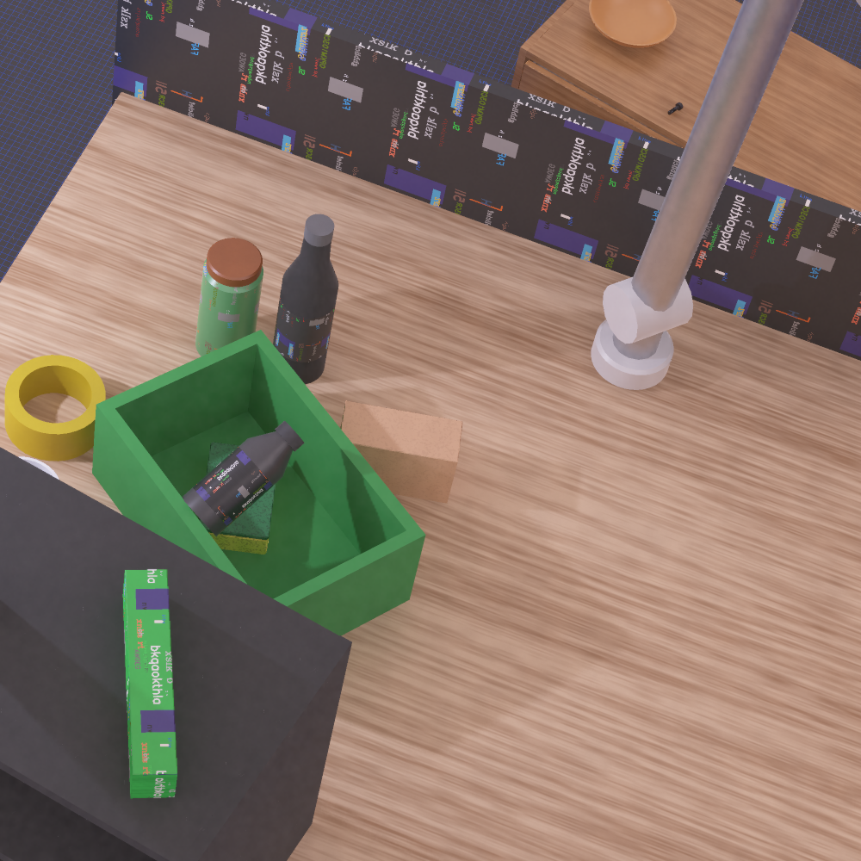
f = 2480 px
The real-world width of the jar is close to 0.2 ft.
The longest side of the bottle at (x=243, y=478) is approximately 0.4 ft.
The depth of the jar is 8.6 ft.
